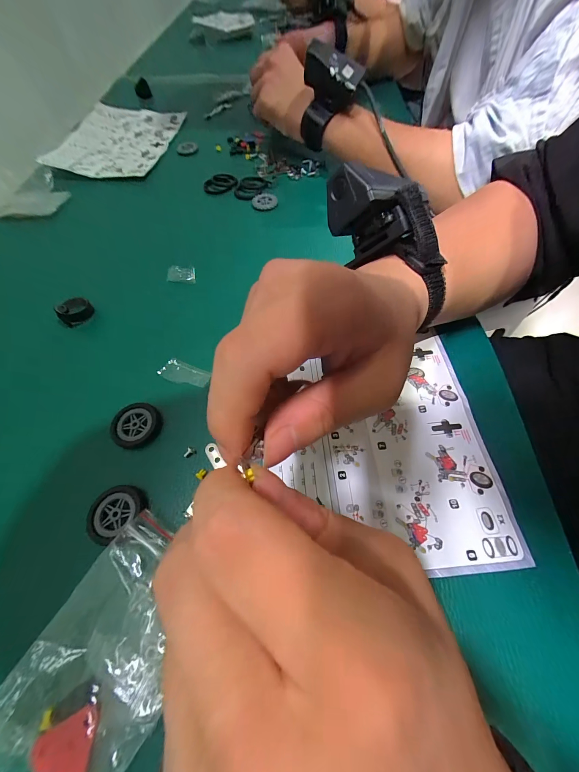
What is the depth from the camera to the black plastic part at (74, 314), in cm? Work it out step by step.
Edges: (59, 321), (90, 302)
Real span parallel to the image plane: about 3.7 cm
Span in the image = sqrt((90 - 59)^2 + (321 - 302)^2) = 36 px
Focal length: about 270 px
Depth = focal length * real span / span in the image = 270 * 3.7 / 36 = 27.8 cm
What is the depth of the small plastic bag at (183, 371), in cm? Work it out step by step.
Edges: (163, 366), (207, 384)
Real span parallel to the image plane: about 4.3 cm
Span in the image = sqrt((207 - 163)^2 + (384 - 366)^2) = 48 px
Depth = focal length * real span / span in the image = 270 * 4.3 / 48 = 24.2 cm
